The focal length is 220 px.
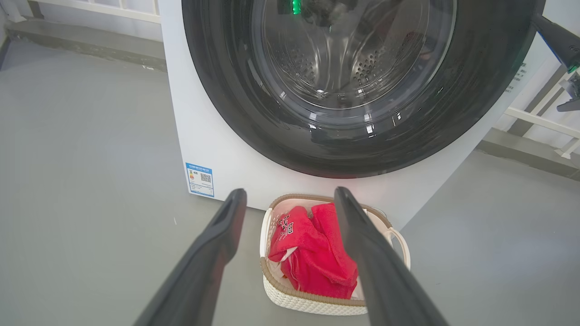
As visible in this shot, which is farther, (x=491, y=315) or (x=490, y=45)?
(x=491, y=315)

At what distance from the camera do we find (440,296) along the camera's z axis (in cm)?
60.3

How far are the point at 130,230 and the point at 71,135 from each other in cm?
40.2

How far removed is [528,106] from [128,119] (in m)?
1.910

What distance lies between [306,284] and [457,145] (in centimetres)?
41.5

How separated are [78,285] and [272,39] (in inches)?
23.37

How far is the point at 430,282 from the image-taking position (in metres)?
0.625

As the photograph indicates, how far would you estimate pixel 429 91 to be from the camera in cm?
36.7

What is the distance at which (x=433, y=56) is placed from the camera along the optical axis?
1.123 feet

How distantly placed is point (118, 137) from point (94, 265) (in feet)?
1.346

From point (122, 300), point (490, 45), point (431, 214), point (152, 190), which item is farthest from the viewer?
point (431, 214)

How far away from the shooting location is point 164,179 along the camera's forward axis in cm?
62.4

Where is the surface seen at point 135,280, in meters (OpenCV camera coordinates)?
(-0.323, 0.223, 0.446)

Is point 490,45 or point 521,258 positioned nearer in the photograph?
point 490,45

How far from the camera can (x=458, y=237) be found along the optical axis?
2.582 feet

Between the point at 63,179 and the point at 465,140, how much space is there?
93.2 centimetres

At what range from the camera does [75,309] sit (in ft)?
1.267

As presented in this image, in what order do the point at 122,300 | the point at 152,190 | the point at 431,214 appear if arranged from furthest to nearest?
the point at 431,214 → the point at 152,190 → the point at 122,300

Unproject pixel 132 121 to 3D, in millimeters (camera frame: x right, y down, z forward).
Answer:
(-544, -180, 740)

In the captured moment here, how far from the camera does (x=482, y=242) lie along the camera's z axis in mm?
801

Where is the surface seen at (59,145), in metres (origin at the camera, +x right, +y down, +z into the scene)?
(-0.671, -0.081, 0.604)

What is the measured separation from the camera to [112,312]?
40.0 cm

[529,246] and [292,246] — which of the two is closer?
[292,246]
